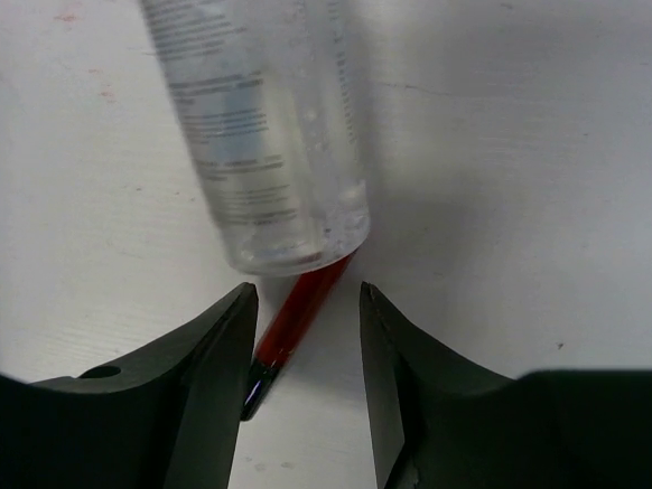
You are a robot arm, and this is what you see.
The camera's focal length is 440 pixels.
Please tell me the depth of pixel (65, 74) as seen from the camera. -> 131 millimetres
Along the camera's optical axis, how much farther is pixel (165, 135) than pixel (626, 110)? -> 26 millimetres
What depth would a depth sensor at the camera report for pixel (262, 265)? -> 105 millimetres
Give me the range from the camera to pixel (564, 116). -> 113 millimetres
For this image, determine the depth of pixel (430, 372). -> 78 millimetres
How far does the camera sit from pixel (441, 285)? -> 145 millimetres
